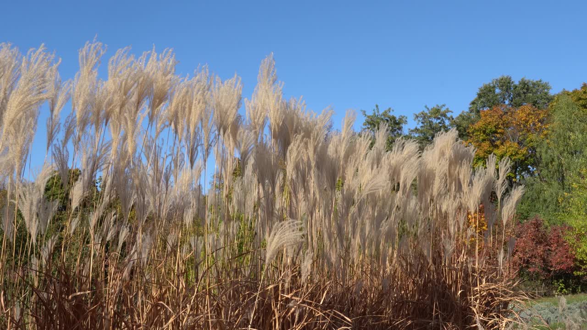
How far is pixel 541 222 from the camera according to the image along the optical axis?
14.9 m

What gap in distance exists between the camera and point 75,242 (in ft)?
10.9

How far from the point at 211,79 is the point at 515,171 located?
27278mm

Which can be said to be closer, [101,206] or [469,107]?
[101,206]

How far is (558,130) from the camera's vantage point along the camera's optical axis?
853 inches

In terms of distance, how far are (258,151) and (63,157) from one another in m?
1.01

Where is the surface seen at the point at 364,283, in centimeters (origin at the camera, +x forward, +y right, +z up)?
(351, 52, -87)

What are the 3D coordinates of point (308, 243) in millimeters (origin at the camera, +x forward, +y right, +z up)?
(3270, 103, -541)

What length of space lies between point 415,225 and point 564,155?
63.2ft

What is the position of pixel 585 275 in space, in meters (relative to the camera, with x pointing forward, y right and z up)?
(15.15, 9.32, -3.53)

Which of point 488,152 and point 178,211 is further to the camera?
point 488,152

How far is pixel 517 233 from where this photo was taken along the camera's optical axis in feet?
46.5

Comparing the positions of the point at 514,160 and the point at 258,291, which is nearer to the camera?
the point at 258,291

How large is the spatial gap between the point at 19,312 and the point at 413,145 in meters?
3.37

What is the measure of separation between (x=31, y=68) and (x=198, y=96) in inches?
33.6

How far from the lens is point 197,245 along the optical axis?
2.70 metres

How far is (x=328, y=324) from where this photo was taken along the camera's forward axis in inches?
111

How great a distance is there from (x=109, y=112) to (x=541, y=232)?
1515 cm

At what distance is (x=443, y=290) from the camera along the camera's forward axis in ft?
14.0

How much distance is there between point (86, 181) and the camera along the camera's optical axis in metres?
2.46

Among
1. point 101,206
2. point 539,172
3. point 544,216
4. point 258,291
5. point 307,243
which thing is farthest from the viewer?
point 539,172

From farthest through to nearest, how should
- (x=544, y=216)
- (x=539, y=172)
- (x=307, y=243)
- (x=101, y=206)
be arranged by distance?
(x=539, y=172) → (x=544, y=216) → (x=307, y=243) → (x=101, y=206)

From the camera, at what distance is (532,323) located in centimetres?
530
